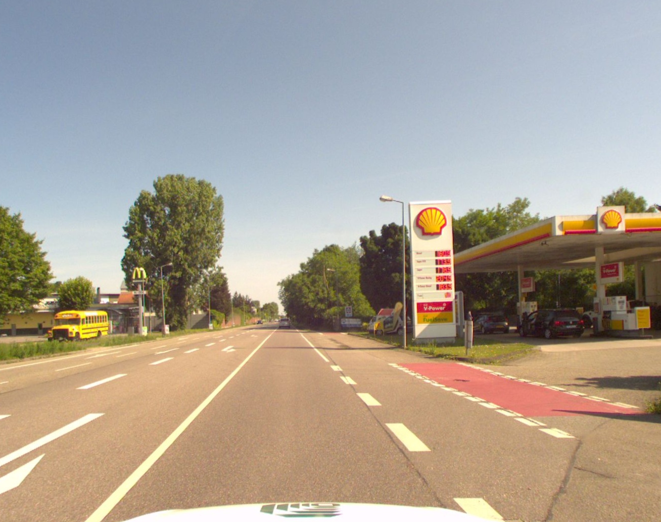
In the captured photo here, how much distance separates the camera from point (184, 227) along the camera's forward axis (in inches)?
2957

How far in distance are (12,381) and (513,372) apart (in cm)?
1385

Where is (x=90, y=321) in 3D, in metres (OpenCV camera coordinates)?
(-22.06, 5.45, 42.90)

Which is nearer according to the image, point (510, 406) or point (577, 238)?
point (510, 406)

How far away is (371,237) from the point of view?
56.9 meters

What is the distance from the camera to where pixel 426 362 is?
53.6 feet

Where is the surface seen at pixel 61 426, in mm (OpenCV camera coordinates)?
(-3875, 2340, 6547)

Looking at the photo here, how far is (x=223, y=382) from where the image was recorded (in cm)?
1132

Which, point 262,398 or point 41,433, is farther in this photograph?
point 262,398

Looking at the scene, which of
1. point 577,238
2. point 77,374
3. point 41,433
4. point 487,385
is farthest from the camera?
point 577,238

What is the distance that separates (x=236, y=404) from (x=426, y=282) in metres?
17.4

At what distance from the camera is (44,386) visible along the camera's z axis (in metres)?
11.1

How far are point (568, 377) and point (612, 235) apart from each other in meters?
14.1

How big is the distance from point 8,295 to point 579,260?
125 feet

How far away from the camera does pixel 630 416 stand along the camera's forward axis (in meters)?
7.41

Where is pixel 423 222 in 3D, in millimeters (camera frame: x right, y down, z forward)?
(4421, -1766, 24763)

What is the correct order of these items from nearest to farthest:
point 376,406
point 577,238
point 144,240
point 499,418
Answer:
point 499,418 → point 376,406 → point 577,238 → point 144,240

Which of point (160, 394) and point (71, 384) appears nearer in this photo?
point (160, 394)

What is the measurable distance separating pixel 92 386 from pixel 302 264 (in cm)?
6554

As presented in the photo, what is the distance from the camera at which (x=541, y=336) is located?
2826 centimetres

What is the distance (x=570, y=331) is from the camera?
26.2 meters

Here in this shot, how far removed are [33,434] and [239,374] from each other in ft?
23.4

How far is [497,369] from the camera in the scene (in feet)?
47.3
